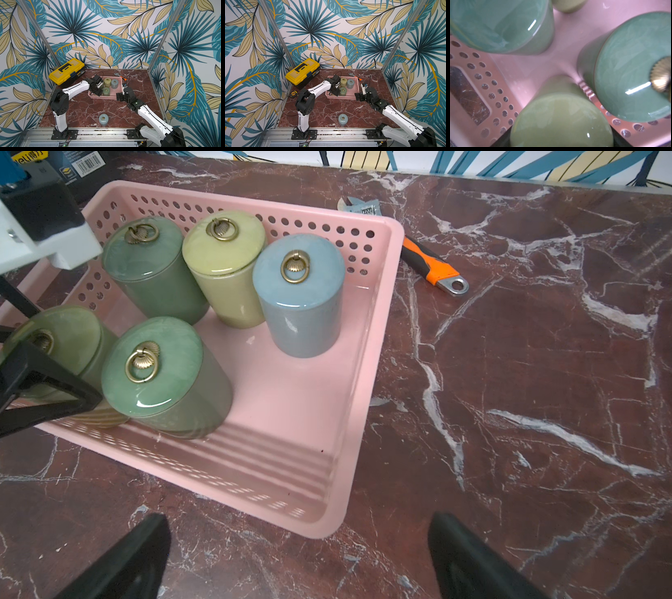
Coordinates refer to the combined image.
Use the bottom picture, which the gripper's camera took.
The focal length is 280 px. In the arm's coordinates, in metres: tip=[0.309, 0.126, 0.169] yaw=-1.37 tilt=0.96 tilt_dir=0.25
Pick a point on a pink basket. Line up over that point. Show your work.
Pink basket: at (361, 392)
Where the gripper would land: (307, 528)
Gap right in the image: about 0.038 m
Gap up in the image: about 0.078 m
Image right, in the arm's axes = (cos(yaw), sin(yaw)) = (cos(-1.37), sin(-1.37)) = (0.199, -0.980)
Image up, in the arm's axes = (-sin(yaw), cos(yaw)) = (0.980, 0.199)
Move = gap right * image right + gap up * image up = 0.038 * (0.199, -0.980) + 0.078 * (0.980, 0.199) = (0.084, -0.022) m
New position = tip + move = (0.309, 0.126) + (0.084, -0.022) = (0.393, 0.104) m
Distance to move = sqrt(0.084^2 + (-0.022)^2) = 0.087 m
Already lined up (within 0.02 m)? 0.087 >= 0.02, so no
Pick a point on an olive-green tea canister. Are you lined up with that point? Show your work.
Olive-green tea canister: at (73, 332)
Where the gripper would land: (307, 528)
Gap right in the image: about -0.184 m
Gap up in the image: about 0.125 m
Image right, in the arm's axes = (cos(yaw), sin(yaw)) = (cos(-1.37), sin(-1.37)) = (0.199, -0.980)
Image up, in the arm's axes = (-sin(yaw), cos(yaw)) = (0.980, 0.199)
Move = gap right * image right + gap up * image up = -0.184 * (0.199, -0.980) + 0.125 * (0.980, 0.199) = (0.086, 0.205) m
New position = tip + move = (0.309, 0.126) + (0.086, 0.205) = (0.395, 0.331) m
Distance to move = sqrt(0.086^2 + 0.205^2) = 0.222 m
Lined up (within 0.02 m)? 0.222 >= 0.02, so no
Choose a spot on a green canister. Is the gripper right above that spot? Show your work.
Green canister: at (152, 373)
Where the gripper would land: (307, 528)
Gap right in the image: about -0.110 m
Gap up in the image: about 0.090 m
Image right, in the arm's axes = (cos(yaw), sin(yaw)) = (cos(-1.37), sin(-1.37)) = (0.199, -0.980)
Image up, in the arm's axes = (-sin(yaw), cos(yaw)) = (0.980, 0.199)
Move = gap right * image right + gap up * image up = -0.110 * (0.199, -0.980) + 0.090 * (0.980, 0.199) = (0.066, 0.126) m
New position = tip + move = (0.309, 0.126) + (0.066, 0.126) = (0.375, 0.252) m
Distance to move = sqrt(0.066^2 + 0.126^2) = 0.142 m
Lined up (within 0.02 m)? 0.142 >= 0.02, so no
